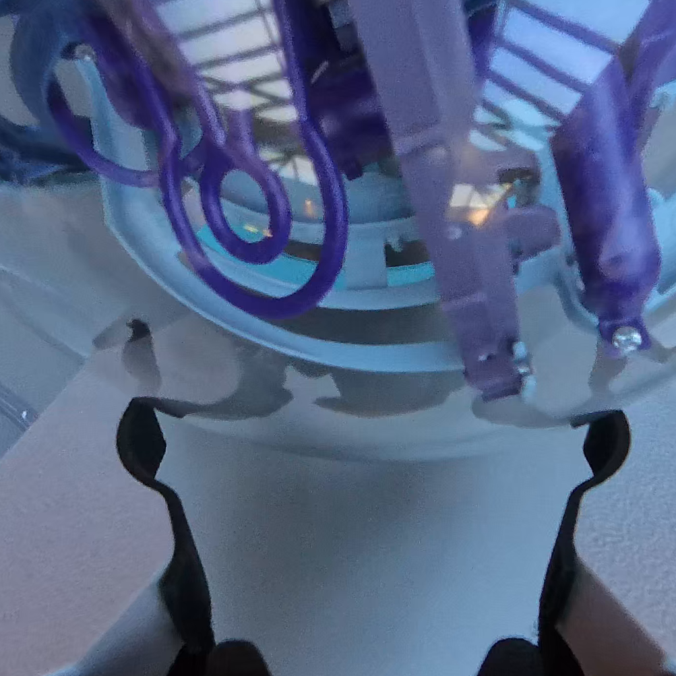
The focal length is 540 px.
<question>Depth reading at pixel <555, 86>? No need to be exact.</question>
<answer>5 cm</answer>
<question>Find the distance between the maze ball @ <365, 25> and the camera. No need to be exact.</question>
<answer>5 cm</answer>
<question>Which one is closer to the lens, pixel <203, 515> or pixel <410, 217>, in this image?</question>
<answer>pixel <410, 217></answer>
